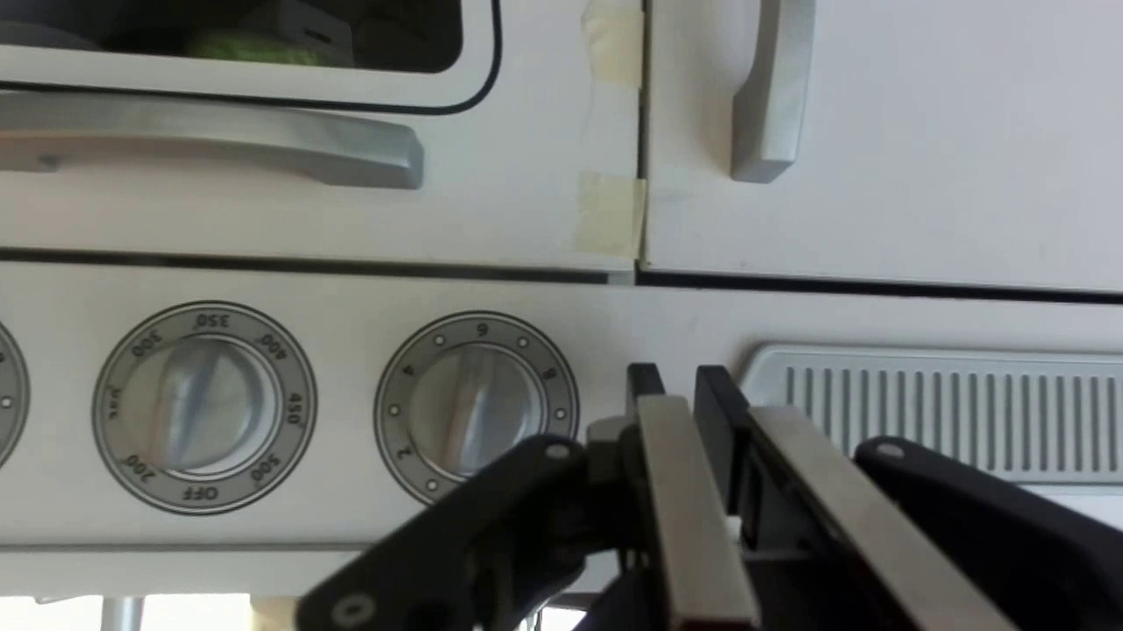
Query: Does dragging the numbered dial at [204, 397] rightward take it away from the middle of the image?
Result: no
Query: In a horizontally flipped print of this photo, which half, left or right, should you tell a friend to check for the numbered dial?
Result: right
